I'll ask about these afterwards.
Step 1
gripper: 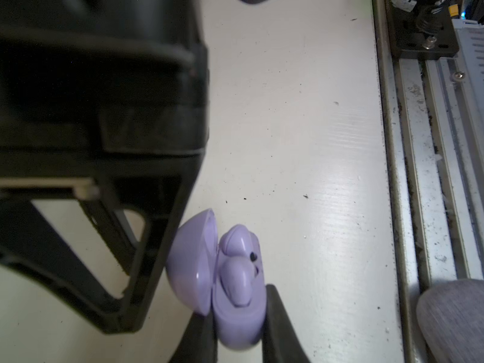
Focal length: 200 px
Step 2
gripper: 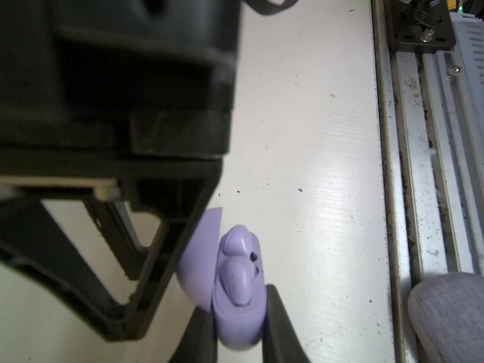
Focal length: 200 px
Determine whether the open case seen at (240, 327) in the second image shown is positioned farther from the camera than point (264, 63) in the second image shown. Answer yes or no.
no
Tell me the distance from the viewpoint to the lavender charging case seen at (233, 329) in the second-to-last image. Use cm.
approx. 7.0 centimetres
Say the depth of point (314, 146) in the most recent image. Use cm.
approx. 21.5 centimetres
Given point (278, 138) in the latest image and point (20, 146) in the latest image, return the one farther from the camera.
point (278, 138) in the latest image
